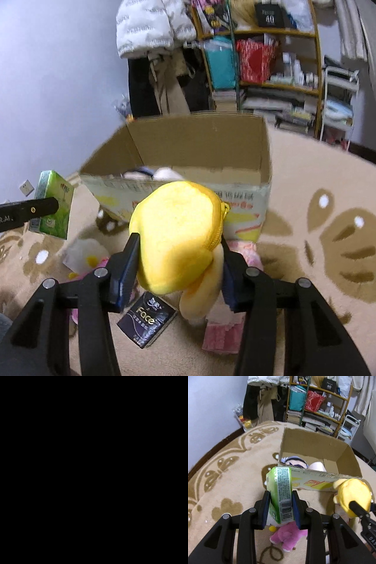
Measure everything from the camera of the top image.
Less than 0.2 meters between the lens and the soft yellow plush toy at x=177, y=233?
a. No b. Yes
b. Yes
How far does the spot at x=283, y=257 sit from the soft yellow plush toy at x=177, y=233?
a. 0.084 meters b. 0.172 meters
b. 0.172 meters
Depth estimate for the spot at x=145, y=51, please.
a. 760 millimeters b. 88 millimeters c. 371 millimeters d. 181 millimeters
a. 760 millimeters
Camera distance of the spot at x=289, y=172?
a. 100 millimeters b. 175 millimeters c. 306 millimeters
c. 306 millimeters
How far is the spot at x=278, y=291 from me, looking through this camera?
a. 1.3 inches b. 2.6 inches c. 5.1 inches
b. 2.6 inches
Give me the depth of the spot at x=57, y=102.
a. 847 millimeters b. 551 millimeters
a. 847 millimeters
